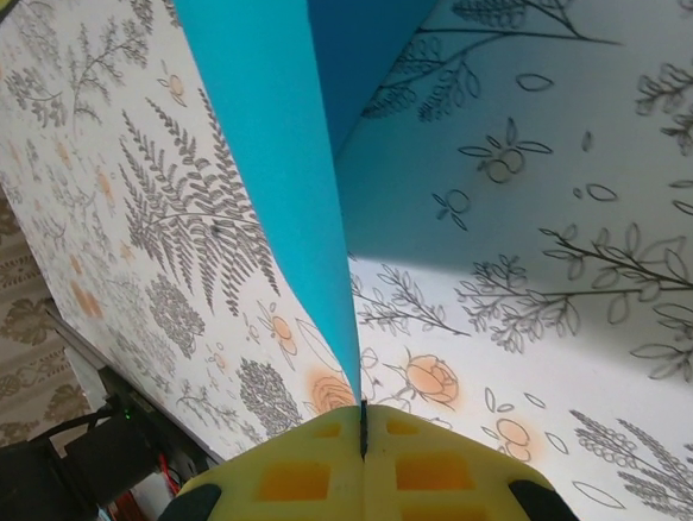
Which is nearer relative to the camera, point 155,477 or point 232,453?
point 232,453

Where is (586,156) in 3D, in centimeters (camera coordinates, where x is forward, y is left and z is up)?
(8.2, -4.4, 1.9)

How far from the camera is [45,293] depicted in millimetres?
631

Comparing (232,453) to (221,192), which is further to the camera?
(232,453)

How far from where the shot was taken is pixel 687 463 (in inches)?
3.64

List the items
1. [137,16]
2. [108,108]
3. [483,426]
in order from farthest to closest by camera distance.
[108,108], [137,16], [483,426]

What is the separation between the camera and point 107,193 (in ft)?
0.886

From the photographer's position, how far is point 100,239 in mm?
318

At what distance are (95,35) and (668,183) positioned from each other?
0.222 meters

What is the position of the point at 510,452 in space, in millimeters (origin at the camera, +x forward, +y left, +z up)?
(127, -45, -53)

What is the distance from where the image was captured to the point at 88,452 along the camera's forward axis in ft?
1.259

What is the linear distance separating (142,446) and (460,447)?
0.408 m

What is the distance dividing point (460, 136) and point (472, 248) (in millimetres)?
26

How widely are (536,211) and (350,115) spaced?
0.163ft

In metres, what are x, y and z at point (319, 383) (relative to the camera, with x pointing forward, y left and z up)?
(0.185, 0.011, -0.049)

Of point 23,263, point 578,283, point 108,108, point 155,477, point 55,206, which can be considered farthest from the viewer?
point 23,263

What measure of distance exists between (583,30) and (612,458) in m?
0.091

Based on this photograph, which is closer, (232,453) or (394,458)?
(394,458)

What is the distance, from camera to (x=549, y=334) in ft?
0.337

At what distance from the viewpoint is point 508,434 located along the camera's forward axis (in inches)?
4.89

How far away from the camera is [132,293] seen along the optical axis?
0.316m

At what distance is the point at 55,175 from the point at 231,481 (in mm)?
345

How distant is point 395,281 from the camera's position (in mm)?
131
